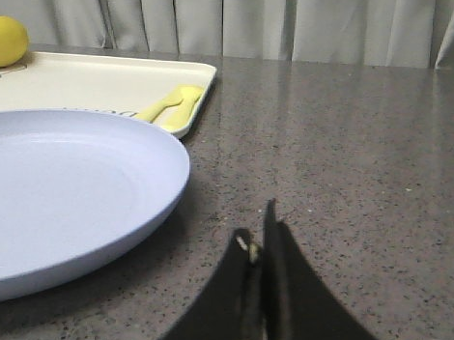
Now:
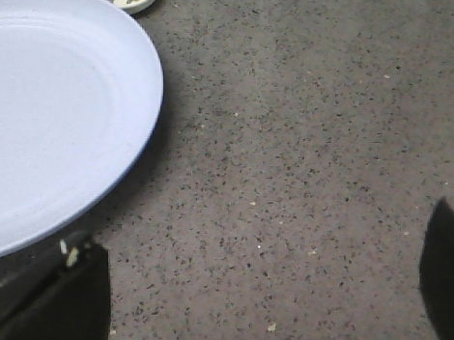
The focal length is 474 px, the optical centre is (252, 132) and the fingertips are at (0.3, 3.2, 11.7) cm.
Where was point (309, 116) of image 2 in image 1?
[334, 215]
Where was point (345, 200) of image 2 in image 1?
[382, 281]
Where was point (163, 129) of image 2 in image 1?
[186, 220]
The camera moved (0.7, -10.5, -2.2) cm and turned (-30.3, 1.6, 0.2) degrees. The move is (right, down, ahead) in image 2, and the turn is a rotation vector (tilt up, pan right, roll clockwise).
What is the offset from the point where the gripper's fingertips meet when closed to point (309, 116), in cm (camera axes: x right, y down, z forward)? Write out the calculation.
Match in image 1: (334, 215)
Lens distortion: small
With the camera's turn undone = (334, 215) rotated by (30.3, -1.6, -0.2) degrees = (324, -44)
Shift in y = -44 - 116 = -160 px
Pixels from centre = -44 - 132 = -176 px
Depth = (focal length * move down - pixels from centre * move ahead) / shift = (474 * (-10.5) - (-176) * (-2.2)) / (-160) = (-4977 - 387.2) / (-160) = -5364.2 / (-160) = 33.5 cm
Right of the camera = (x - centre x) * depth / focal length = (309 - 252) * 33.5 / 474 = 4.0 cm
Down from the camera = (y - centre y) * depth / focal length = (116 - 132) * 33.5 / 474 = -1.1 cm
Offset = (right, down, depth) - fingertips = (4.0, -1.1, 33.5) - (0.3, 3.2, 11.7) = (3.7, -4.3, 21.8) cm
Between the fingers? no
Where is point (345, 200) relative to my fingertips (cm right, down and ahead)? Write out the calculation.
Match in image 1: (382, 281)
Lens distortion: small
With the camera's turn undone = (382, 281) rotated by (30.3, -1.6, -0.2) degrees = (365, 23)
Shift in y = 23 - 200 = -177 px
Pixels from centre = 23 - 132 = -109 px
Depth = (focal length * move down - pixels from centre * move ahead) / shift = (474 * (-10.5) - (-109) * (-2.2)) / (-177) = (-4977 - 239.8) / (-177) = -5216.8 / (-177) = 29.5 cm
Right of the camera = (x - centre x) * depth / focal length = (345 - 252) * 29.5 / 474 = 5.8 cm
Down from the camera = (y - centre y) * depth / focal length = (200 - 132) * 29.5 / 474 = 4.2 cm
Offset = (right, down, depth) - fingertips = (5.8, 4.2, 29.5) - (0.3, 3.2, 11.7) = (5.5, 1.0, 17.8) cm
Between the fingers? no
